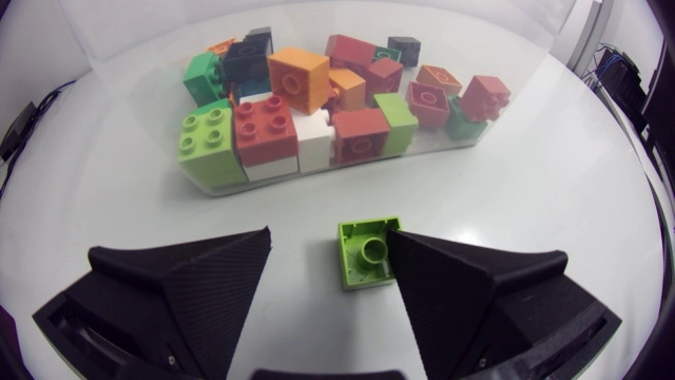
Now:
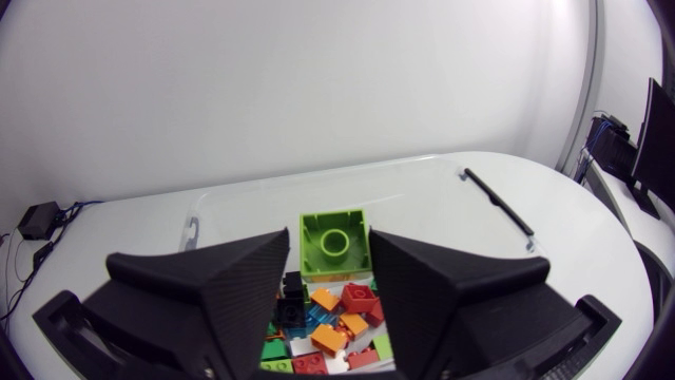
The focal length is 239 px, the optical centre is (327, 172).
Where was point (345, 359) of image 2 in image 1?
[326, 124]
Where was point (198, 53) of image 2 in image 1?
out of view
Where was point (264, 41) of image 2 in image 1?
out of view
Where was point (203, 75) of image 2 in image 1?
out of view
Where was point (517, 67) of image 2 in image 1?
out of view
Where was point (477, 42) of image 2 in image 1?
out of view
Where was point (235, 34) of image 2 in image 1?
out of view
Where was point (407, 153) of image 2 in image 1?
[407, 0]
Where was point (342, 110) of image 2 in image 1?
out of view
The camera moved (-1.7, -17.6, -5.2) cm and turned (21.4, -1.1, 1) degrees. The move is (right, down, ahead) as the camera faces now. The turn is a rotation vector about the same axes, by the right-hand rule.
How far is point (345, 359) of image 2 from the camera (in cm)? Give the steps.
Same point in image 1: (326, 124)
Lens distortion: too large to triangulate
Depth by eye ≈ 19.9 cm
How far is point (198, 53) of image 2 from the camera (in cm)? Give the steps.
Same point in image 1: out of view, so can't triangulate
Depth by eye ≈ 36.1 cm
